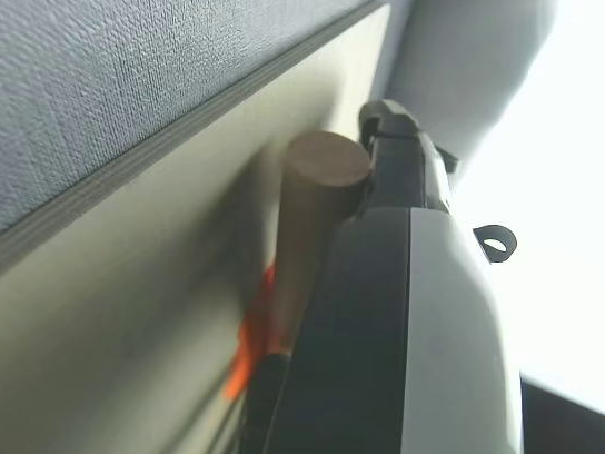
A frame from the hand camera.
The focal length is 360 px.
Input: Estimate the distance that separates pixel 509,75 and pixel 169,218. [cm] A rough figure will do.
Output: From pixel 509,75 to pixel 169,218 it is 33 cm.
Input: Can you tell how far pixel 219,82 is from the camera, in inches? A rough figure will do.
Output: Pixel 219,82 is at a depth of 4 in.
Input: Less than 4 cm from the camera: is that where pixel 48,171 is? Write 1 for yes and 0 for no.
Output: 0
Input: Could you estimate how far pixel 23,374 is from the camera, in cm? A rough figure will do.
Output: Along the camera's viewing axis, pixel 23,374 is 7 cm out.
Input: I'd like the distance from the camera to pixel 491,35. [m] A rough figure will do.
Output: Along the camera's viewing axis, pixel 491,35 is 0.30 m out.
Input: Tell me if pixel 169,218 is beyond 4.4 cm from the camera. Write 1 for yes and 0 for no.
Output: 1
